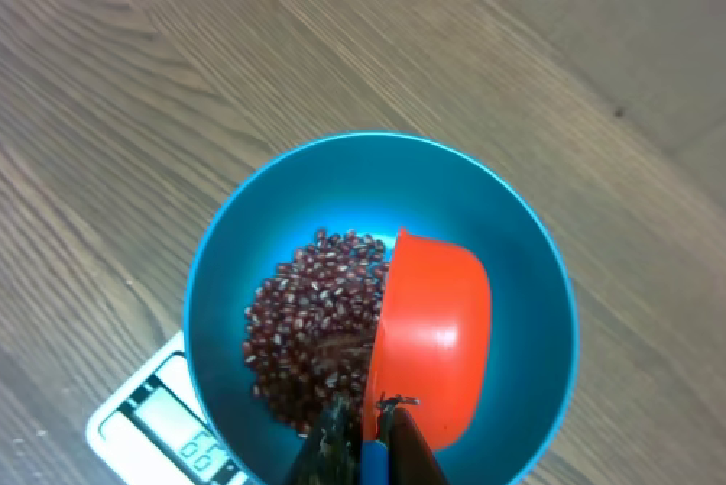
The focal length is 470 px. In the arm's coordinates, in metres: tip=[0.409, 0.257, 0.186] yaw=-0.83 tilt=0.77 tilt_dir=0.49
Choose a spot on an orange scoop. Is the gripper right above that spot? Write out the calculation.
Orange scoop: at (433, 330)
Going straight down, the gripper lands at: (310, 417)
Gap right in the picture ≈ 0.017 m
Gap up in the picture ≈ 0.023 m
Picture right, in the arm's axes = (cos(yaw), sin(yaw)) = (cos(-0.83), sin(-0.83)) = (0.675, -0.738)
Picture up, in the arm's axes = (-sin(yaw), cos(yaw)) = (0.738, 0.675)
Move = gap right × picture right + gap up × picture up = 0.017 × (0.675, -0.738) + 0.023 × (0.738, 0.675) = (0.028, 0.003) m
New position = tip + move = (0.409, 0.257) + (0.028, 0.003) = (0.437, 0.260) m
Distance to move = √(0.028² + 0.003²) = 0.028 m
Lined up (within 0.02 m)? 0.028 ≥ 0.02, so no
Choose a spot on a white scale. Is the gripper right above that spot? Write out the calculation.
White scale: at (154, 440)
Going straight down, the gripper lands at: (310, 417)
Gap right in the picture ≈ -0.075 m
Gap up in the picture ≈ -0.013 m
Picture right, in the arm's axes = (cos(yaw), sin(yaw)) = (cos(-0.83), sin(-0.83)) = (0.675, -0.738)
Picture up, in the arm's axes = (-sin(yaw), cos(yaw)) = (0.738, 0.675)
Move = gap right × picture right + gap up × picture up = -0.075 × (0.675, -0.738) + (-0.013) × (0.738, 0.675) = (-0.060, 0.047) m
New position = tip + move = (0.409, 0.257) + (-0.060, 0.047) = (0.349, 0.304) m
Distance to move = √((-0.060)² + 0.047²) = 0.076 m
Lined up (within 0.02 m)? 0.076 ≥ 0.02, so no
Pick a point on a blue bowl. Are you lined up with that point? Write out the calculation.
Blue bowl: at (369, 181)
Going straight down, the gripper lands at: (310, 417)
Gap right in the picture ≈ 0.022 m
Gap up in the picture ≈ 0.117 m
Picture right, in the arm's axes = (cos(yaw), sin(yaw)) = (cos(-0.83), sin(-0.83)) = (0.675, -0.738)
Picture up, in the arm's axes = (-sin(yaw), cos(yaw)) = (0.738, 0.675)
Move = gap right × picture right + gap up × picture up = 0.022 × (0.675, -0.738) + 0.117 × (0.738, 0.675) = (0.101, 0.063) m
New position = tip + move = (0.409, 0.257) + (0.101, 0.063) = (0.510, 0.320) m
Distance to move = √(0.101² + 0.063²) = 0.119 m
Lined up (within 0.02 m)? 0.119 ≥ 0.02, so no
